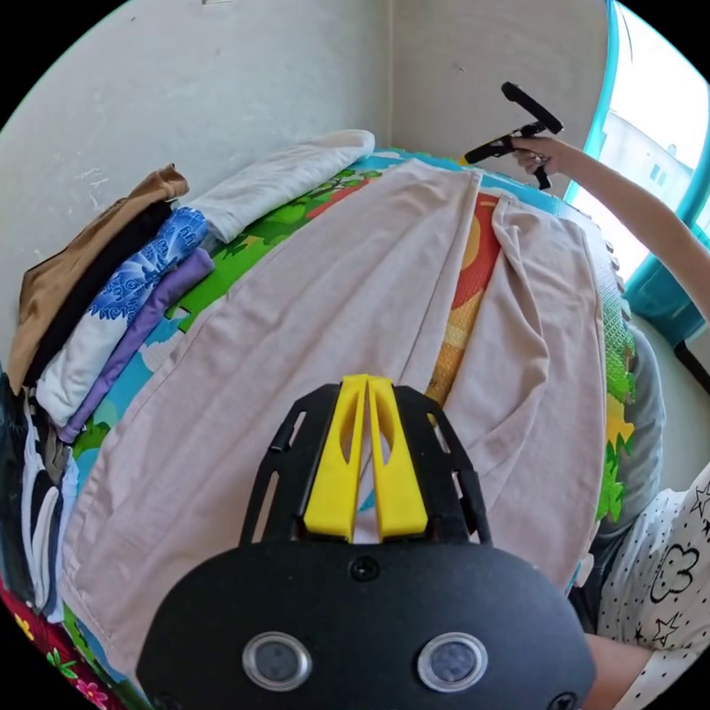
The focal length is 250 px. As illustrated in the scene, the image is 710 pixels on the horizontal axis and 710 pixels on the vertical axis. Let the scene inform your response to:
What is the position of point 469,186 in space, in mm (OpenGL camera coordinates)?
(251, 385, -451)

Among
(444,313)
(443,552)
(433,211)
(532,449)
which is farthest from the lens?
(433,211)

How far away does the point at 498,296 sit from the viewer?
28.4cm

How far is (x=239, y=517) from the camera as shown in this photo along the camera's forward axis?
0.601ft

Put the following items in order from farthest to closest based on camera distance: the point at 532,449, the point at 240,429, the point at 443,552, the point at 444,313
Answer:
the point at 444,313
the point at 240,429
the point at 532,449
the point at 443,552

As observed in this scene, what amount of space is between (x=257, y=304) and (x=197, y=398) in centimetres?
14.2

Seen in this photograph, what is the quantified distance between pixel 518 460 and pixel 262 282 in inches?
14.92

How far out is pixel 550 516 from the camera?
0.156 meters

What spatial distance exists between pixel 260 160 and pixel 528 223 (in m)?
0.730

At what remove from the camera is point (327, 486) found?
0.069m

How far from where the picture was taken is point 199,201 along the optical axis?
0.460 m

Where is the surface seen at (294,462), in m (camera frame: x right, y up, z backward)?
(-0.020, -0.035, -0.076)

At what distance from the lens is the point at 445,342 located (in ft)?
0.870

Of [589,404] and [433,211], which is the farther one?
[433,211]

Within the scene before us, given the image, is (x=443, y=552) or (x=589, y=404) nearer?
(x=443, y=552)

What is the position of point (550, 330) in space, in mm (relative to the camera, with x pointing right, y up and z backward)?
(247, 36, -255)

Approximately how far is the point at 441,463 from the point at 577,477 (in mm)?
237

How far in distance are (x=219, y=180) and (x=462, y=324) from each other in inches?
31.31

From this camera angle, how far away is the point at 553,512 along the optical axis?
158 mm

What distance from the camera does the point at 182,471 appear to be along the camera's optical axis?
0.717 ft

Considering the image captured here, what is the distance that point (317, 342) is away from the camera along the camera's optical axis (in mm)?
271

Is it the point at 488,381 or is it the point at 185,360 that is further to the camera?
the point at 185,360

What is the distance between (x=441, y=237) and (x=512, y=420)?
291 millimetres
